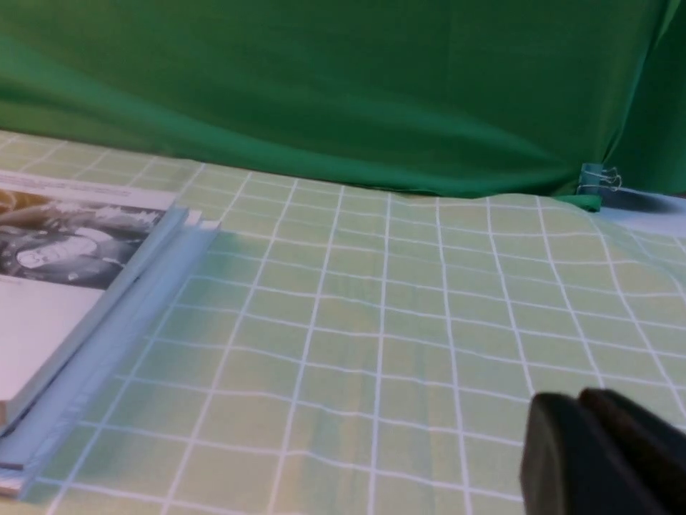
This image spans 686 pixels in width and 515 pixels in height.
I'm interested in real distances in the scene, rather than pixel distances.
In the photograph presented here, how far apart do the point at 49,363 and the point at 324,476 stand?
139 millimetres

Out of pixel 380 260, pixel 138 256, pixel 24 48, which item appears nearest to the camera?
pixel 138 256

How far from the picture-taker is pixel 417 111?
611mm

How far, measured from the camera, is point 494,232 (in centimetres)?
55.3

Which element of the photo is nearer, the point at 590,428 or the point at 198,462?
the point at 590,428

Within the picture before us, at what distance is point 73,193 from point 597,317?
37.1cm

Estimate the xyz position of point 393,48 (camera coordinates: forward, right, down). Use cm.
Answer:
(58.4, 4.5, -18.7)

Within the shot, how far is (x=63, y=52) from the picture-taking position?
0.623 meters

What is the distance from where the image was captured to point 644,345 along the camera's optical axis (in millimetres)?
435

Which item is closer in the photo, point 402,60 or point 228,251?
point 228,251

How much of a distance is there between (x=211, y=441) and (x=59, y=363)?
8.2 centimetres

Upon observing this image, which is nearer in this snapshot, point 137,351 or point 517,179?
point 137,351

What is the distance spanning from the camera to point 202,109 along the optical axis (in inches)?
24.83

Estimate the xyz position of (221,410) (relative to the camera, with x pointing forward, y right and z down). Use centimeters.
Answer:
(33.3, -6.3, 7.9)

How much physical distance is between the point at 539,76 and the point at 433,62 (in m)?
0.095

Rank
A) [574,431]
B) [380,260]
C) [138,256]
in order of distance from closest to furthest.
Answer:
[574,431]
[138,256]
[380,260]

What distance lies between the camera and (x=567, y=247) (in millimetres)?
539

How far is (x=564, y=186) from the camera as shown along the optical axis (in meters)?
0.637

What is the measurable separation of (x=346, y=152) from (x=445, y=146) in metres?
0.095

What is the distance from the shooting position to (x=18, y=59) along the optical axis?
628 millimetres

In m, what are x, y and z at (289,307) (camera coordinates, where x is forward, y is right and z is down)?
(0.422, -0.035, 0.033)

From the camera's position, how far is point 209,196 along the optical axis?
21.59 inches

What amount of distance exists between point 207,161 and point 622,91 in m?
0.386
